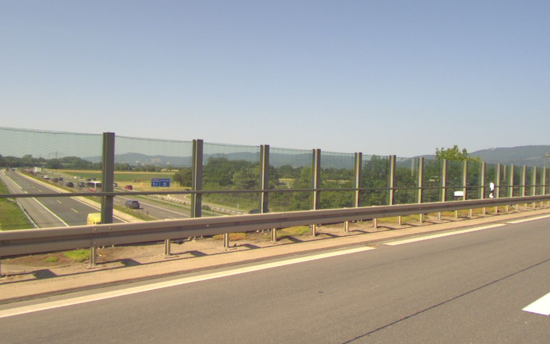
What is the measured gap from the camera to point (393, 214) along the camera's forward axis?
40.1 feet

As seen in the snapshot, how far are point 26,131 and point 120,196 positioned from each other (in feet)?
6.40

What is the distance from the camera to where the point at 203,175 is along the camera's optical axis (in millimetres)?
9178

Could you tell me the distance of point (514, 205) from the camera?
2107 centimetres

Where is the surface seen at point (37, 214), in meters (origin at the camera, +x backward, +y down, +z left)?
(-6.95, 0.67, 3.89)

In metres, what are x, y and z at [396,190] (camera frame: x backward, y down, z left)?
(-15.00, 0.57, -3.96)

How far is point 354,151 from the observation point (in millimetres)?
13611

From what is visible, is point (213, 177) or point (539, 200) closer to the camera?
point (213, 177)

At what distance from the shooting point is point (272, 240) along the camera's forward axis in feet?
30.7

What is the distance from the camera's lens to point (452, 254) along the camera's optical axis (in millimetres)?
8877

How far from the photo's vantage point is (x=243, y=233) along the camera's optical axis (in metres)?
9.57

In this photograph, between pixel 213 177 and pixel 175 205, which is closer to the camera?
pixel 175 205

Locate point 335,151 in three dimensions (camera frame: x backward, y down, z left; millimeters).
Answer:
(-12762, -562, -1679)

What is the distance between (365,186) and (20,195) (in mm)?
9607

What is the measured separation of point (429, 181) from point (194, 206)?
10.9 m

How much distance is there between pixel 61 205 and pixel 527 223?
14658 mm

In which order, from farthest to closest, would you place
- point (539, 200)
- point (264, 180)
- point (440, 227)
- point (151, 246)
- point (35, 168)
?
point (539, 200) → point (440, 227) → point (264, 180) → point (151, 246) → point (35, 168)

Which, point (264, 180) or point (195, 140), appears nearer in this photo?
point (195, 140)

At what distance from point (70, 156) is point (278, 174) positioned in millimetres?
5125

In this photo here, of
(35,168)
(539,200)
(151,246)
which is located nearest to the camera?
(35,168)

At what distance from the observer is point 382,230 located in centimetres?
1198

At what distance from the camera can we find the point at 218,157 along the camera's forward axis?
9.63m

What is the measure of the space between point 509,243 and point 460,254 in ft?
8.02
